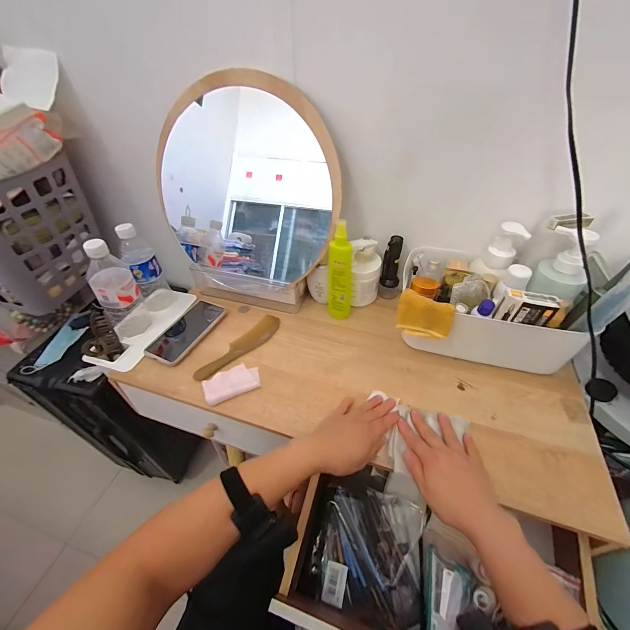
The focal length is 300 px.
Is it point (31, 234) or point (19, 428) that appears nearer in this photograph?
point (31, 234)

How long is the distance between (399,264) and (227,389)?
1.389 feet

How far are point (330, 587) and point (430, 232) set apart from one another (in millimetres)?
619

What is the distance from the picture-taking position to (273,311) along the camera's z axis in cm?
67.4

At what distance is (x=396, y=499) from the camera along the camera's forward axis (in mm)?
496

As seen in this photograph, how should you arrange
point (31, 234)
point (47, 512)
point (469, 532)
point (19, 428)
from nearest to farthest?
point (469, 532) → point (31, 234) → point (47, 512) → point (19, 428)

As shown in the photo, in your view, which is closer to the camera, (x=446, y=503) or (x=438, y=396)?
(x=446, y=503)

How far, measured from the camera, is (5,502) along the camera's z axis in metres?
1.157

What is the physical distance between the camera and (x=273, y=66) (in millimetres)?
492

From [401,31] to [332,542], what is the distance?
30.13 inches

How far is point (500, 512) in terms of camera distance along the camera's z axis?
0.330 metres

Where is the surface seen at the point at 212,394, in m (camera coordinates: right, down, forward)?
(-0.174, 0.134, 0.507)

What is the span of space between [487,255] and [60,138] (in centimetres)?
91.7

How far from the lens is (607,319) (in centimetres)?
43.2

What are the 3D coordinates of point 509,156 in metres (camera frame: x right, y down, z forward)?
(0.318, -0.260, 0.492)

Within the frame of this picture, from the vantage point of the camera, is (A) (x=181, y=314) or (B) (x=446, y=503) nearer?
(B) (x=446, y=503)

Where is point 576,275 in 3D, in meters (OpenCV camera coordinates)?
(0.392, -0.059, 0.450)

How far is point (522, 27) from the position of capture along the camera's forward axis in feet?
1.297

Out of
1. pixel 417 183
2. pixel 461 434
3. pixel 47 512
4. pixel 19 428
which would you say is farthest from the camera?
pixel 19 428

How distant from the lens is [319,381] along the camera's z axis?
539 mm

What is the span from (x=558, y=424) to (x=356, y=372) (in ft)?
1.044

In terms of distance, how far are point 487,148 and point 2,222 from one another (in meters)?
0.905

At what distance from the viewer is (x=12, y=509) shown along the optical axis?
114.3cm
